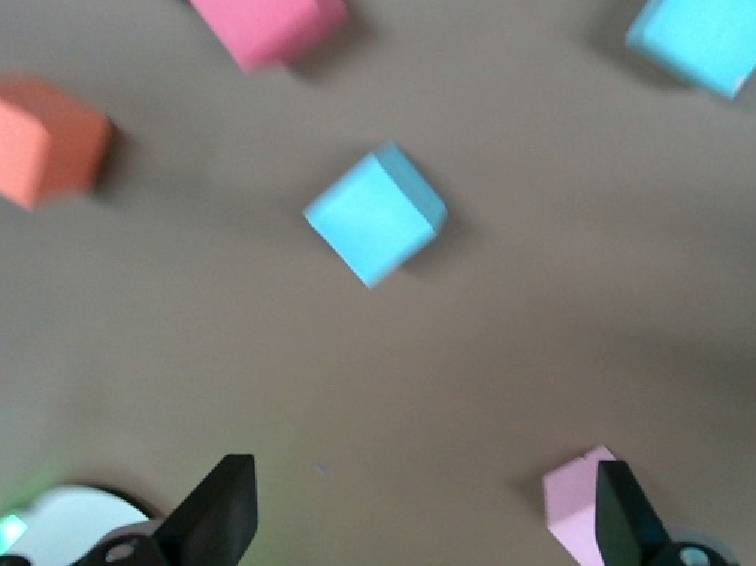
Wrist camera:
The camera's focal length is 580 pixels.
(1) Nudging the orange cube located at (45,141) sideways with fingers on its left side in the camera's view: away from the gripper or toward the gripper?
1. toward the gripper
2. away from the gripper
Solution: 1. toward the gripper
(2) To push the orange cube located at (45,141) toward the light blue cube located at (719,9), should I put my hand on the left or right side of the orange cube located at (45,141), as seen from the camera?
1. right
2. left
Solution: 2. left
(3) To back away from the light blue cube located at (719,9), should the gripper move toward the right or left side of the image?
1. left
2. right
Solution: 1. left
